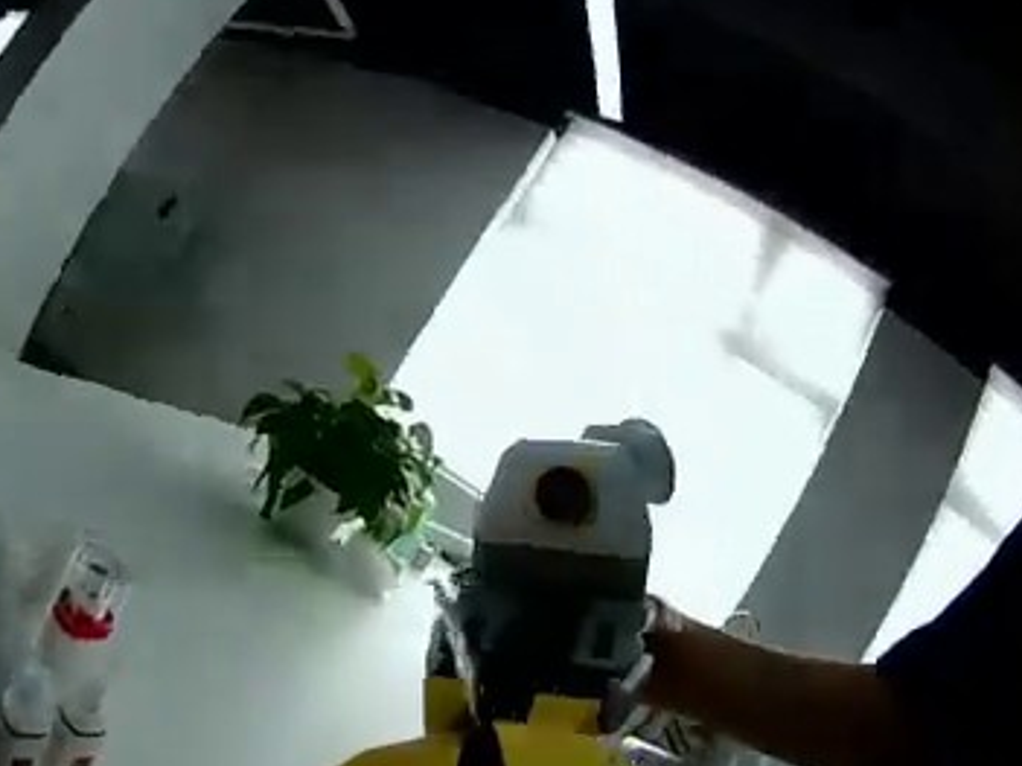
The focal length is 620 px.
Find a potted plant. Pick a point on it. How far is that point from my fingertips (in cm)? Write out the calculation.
Where the fingertips would meet: at (432, 682), depth: about 12.4 cm
Potted plant: at (347, 467), depth: about 108.9 cm
Ahead = object depth - fingertip depth = 108.9 - 12.4 = 96.5 cm
Right of the fingertips: about -17.0 cm
Down from the fingertips: about -1.1 cm
Straight-line distance = sqrt(ahead^2 + right^2 + down^2) = sqrt(96.5^2 + (-17.0)^2 + (-1.1)^2) = 98.0 cm
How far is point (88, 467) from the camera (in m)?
0.836
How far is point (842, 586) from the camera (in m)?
2.128
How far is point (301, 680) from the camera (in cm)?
68.2
